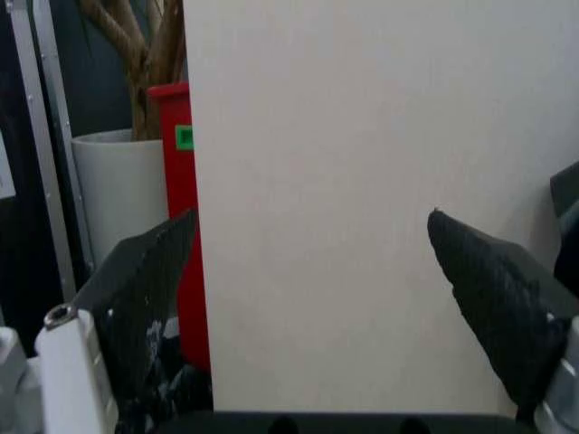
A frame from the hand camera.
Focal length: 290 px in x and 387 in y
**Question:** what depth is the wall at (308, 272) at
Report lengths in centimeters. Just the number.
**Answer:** 45.3

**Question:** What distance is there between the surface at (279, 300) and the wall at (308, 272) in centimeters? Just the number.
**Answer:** 6.3

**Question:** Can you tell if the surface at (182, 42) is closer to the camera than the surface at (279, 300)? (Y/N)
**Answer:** N.

